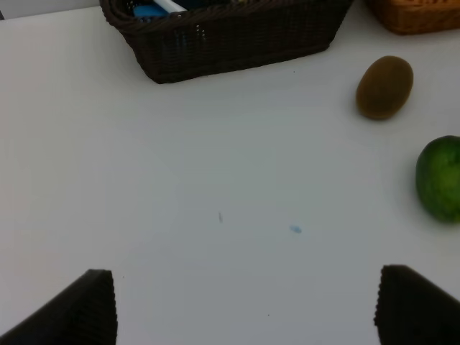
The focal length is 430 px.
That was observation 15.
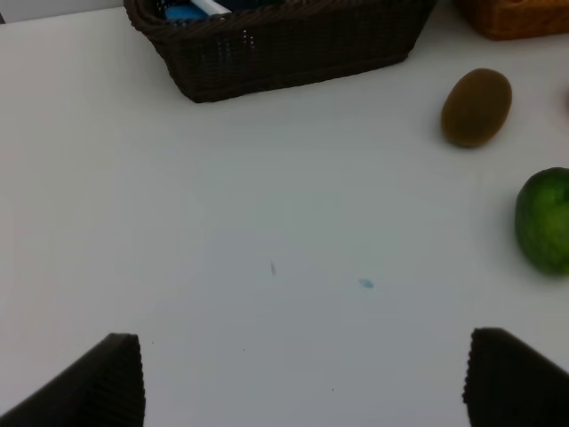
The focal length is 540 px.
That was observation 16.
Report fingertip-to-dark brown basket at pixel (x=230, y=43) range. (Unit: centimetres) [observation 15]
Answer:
40.8 cm.
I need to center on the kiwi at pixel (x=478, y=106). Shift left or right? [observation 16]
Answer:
Right.
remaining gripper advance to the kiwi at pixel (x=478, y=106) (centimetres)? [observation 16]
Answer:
36.1 cm.
